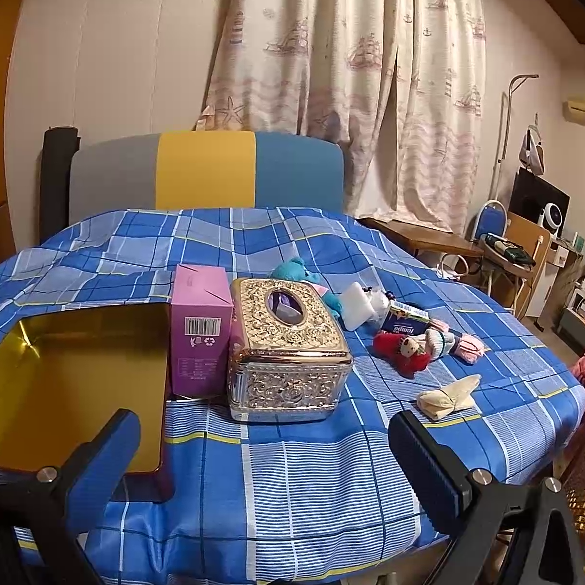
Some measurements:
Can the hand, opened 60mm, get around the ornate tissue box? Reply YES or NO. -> NO
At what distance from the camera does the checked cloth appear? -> 266mm
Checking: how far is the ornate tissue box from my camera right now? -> 272mm
